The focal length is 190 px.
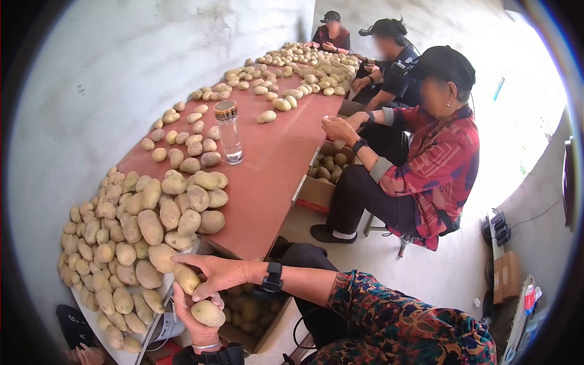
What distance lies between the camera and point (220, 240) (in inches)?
17.48

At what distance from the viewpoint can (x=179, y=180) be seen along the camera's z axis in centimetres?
42.4

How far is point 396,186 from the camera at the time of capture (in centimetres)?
47.9

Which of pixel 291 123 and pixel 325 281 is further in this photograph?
pixel 291 123

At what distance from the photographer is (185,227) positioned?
1.242ft

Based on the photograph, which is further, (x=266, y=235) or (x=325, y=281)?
(x=266, y=235)

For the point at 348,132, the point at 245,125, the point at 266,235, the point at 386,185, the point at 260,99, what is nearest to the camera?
the point at 266,235

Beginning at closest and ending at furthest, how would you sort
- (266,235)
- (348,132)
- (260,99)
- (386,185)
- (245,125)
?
1. (266,235)
2. (386,185)
3. (348,132)
4. (245,125)
5. (260,99)

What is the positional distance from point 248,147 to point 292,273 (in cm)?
47.8

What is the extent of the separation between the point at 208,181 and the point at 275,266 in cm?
27.2

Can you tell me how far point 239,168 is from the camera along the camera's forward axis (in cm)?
58.9

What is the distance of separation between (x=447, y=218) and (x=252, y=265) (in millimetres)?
721

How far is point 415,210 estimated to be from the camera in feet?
1.802

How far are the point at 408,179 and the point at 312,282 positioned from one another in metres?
0.382

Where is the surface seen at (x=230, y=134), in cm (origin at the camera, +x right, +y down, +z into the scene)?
(-18.4, -15.0, 51.8)

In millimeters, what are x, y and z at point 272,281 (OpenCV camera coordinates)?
(-36, 172, 299)

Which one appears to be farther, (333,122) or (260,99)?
(260,99)

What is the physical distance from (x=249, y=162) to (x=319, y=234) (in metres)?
0.485

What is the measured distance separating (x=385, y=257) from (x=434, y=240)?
0.312 meters

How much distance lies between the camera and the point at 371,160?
53.9 centimetres

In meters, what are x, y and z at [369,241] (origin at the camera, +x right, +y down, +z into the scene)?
(0.407, 0.301, 0.897)

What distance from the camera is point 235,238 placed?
0.451 m

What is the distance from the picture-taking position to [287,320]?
0.448m
